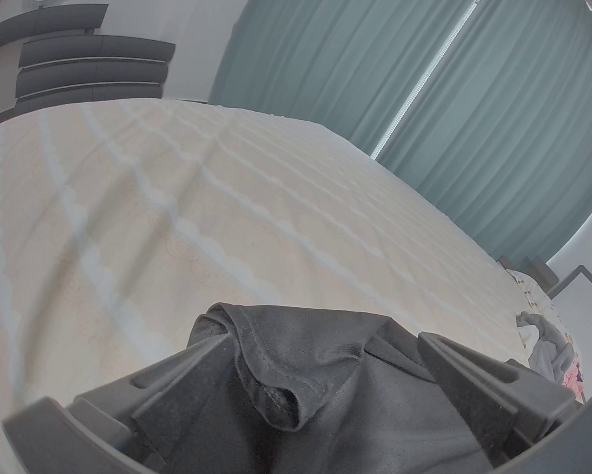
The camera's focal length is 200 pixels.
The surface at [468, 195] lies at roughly 1.033 m from the camera.
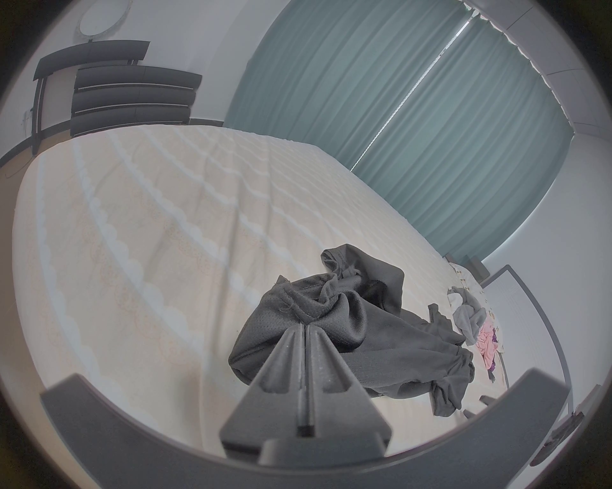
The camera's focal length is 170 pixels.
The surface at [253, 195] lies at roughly 0.266 m from the camera.
